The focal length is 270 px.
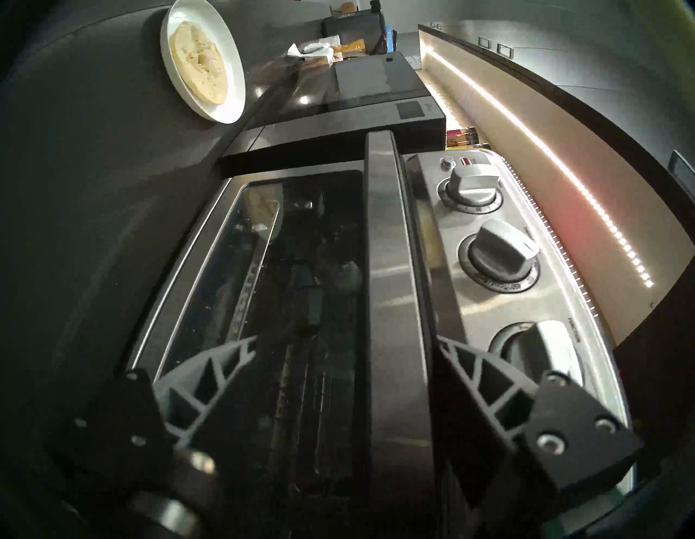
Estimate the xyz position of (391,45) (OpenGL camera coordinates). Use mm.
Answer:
(293, 1347, -1465)

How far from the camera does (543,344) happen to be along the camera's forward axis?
0.10m

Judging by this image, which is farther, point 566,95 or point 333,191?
point 566,95

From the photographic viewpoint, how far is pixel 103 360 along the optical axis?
17.4 centimetres

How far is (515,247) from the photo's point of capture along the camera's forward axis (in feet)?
0.46

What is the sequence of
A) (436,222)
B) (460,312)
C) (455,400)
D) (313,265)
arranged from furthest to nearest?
(313,265) → (436,222) → (460,312) → (455,400)

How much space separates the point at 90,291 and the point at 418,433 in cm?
24.2

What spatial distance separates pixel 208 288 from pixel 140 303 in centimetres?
7.7

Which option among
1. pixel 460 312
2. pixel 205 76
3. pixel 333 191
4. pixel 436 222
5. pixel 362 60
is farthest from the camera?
pixel 362 60

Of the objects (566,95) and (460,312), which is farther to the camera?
(566,95)

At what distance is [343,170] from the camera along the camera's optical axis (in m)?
0.26

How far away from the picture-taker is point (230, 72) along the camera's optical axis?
1.228ft

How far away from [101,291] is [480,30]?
5.703ft

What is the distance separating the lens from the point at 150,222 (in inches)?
9.41

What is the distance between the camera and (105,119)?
0.606 ft

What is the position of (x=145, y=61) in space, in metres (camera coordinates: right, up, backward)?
(-0.211, 0.214, -0.221)

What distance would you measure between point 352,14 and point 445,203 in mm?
1613

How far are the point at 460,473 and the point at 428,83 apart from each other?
6.530ft

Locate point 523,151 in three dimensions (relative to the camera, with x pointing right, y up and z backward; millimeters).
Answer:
(527, 328, -708)

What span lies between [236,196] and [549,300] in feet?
0.92

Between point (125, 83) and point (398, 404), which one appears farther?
point (125, 83)

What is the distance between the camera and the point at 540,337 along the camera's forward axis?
0.11 metres

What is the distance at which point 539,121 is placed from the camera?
564mm
